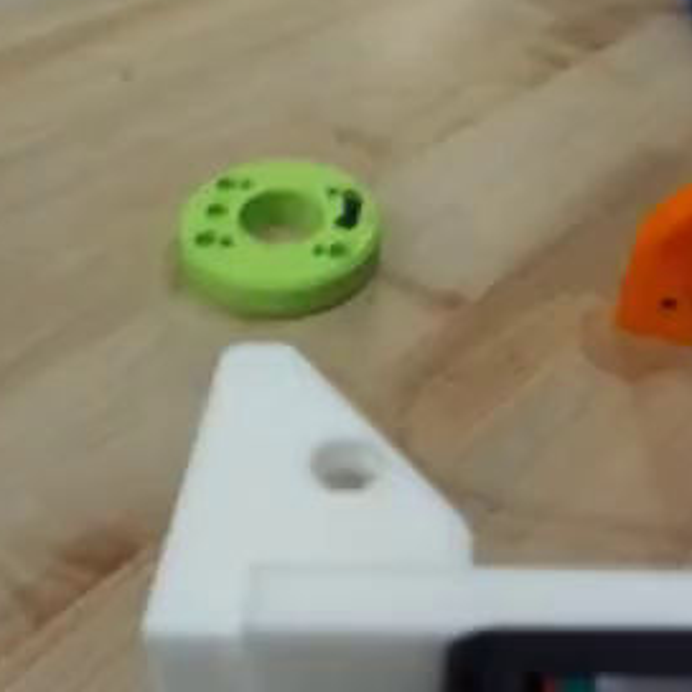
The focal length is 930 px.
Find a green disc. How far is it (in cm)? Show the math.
Pixel: (278, 222)
Edges: (179, 239), (380, 239)
Apparent size = 380 - 179 = 201 px
True size ≈ 8.6 cm
Distance = focal length · true size / apparent size = 930 · 8.6 / 201 = 39.8 cm
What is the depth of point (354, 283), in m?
0.403
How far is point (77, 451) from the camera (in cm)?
33.6
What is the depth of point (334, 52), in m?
0.561
